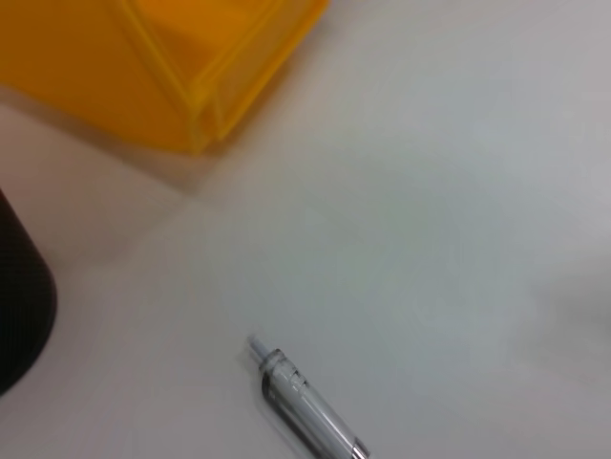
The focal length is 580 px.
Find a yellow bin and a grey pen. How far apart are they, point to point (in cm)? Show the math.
Yellow bin: at (164, 74), depth: about 20.2 cm
Grey pen: at (293, 399), depth: about 21.6 cm
Difference across the image: about 12.5 cm
Depth difference = 21.6 - 20.2 = 1.4 cm
Straight-line distance = sqrt(difference across the image^2 + depth difference^2) = sqrt(12.5^2 + 1.4^2) = 12.6 cm
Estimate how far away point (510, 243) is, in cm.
26.0
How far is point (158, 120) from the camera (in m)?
0.24
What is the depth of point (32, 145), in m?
0.28
